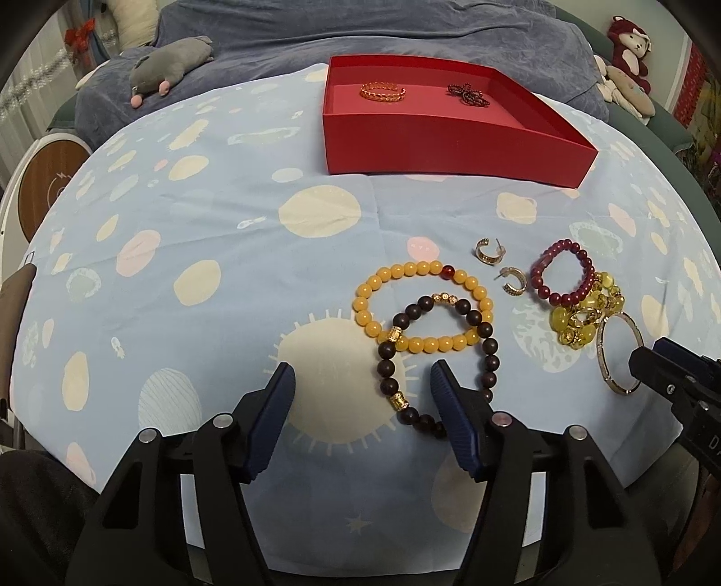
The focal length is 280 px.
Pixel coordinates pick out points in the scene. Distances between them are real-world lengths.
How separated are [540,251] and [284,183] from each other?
190 mm

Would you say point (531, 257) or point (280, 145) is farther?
point (280, 145)

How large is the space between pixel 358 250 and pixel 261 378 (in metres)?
0.087

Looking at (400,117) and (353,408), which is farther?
(400,117)

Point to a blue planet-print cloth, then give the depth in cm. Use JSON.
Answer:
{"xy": [203, 203], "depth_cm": 18.5}

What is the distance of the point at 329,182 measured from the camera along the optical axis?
0.189 m

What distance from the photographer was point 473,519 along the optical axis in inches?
3.33

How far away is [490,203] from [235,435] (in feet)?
0.667

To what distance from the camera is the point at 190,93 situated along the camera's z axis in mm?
618

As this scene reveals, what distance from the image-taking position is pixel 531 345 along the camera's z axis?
0.127m

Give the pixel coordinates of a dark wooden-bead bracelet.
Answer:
(433, 356)

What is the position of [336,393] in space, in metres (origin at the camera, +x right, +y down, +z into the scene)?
(-0.011, 0.045, 0.118)

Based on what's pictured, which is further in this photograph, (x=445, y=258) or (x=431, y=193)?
(x=431, y=193)

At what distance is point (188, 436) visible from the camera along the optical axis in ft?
0.228

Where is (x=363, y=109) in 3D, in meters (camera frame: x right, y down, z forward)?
(0.003, -0.204, 0.260)

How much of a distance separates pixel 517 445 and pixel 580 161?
24.4 cm

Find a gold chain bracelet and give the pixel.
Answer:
(383,91)

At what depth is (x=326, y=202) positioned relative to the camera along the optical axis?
17.8 centimetres

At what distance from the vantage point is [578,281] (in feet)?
0.480

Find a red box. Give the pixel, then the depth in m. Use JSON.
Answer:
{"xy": [433, 149], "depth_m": 0.174}

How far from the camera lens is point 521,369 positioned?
12.1 centimetres
